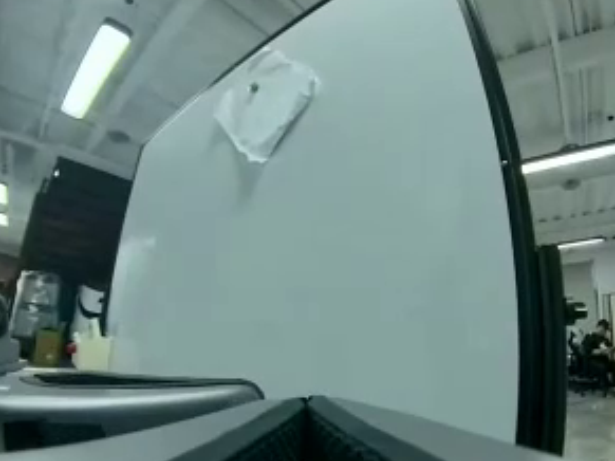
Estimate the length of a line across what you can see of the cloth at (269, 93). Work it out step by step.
Real span ≈ 20.0 cm
Edges: (232, 145), (294, 59)
Span in the image = √((294 - 232)² + (145 - 59)²) = 106 px
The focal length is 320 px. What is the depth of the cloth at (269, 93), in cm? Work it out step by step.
Distance = focal length · real span / span in the image = 320 · 20.0 / 106 = 60.4 cm
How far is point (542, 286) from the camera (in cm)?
22.1
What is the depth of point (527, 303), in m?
0.22
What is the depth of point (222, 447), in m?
0.07
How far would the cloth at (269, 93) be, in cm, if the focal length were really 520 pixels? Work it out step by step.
Distance = focal length · real span / span in the image = 520 · 20.0 / 106 = 98.1 cm
